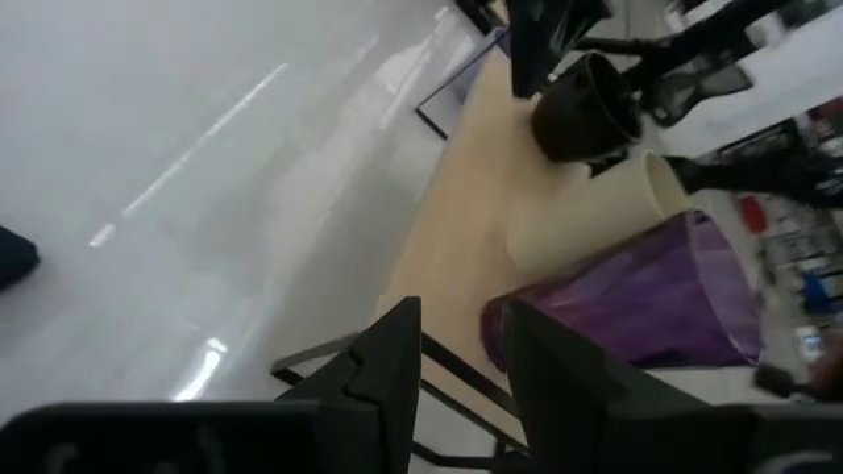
Output the position of the black mug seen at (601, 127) minus the position of the fingertips, along camera axes x right, y down, z forward, in cm. [15.9, -13.0, 29.9]
Compute the position of the beige cup relative to the camera in cm. Axis convention: x right, y down, z forward. [12.7, -2.1, 30.6]
